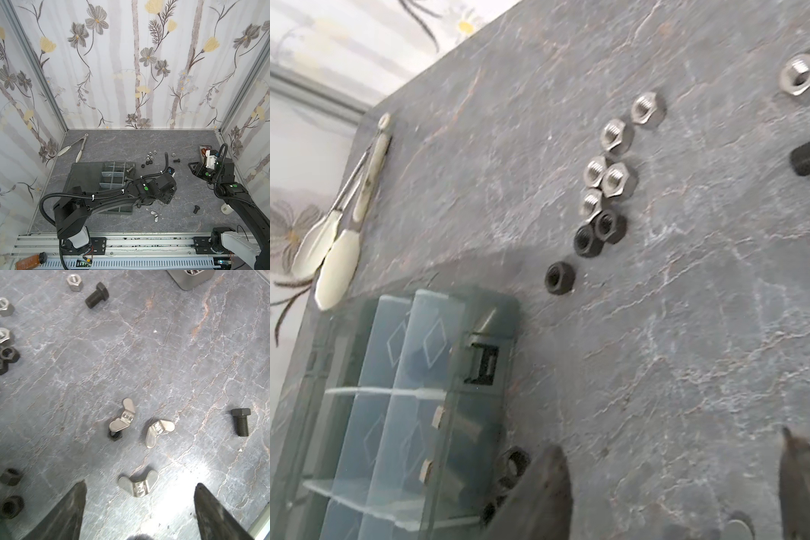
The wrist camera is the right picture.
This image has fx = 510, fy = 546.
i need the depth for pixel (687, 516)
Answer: Approximately 11.2 in.
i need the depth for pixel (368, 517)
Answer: Approximately 17.0 in.
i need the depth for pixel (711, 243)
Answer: Approximately 11.9 in.
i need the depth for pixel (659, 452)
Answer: Approximately 12.1 in.
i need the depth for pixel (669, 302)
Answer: Approximately 12.6 in.
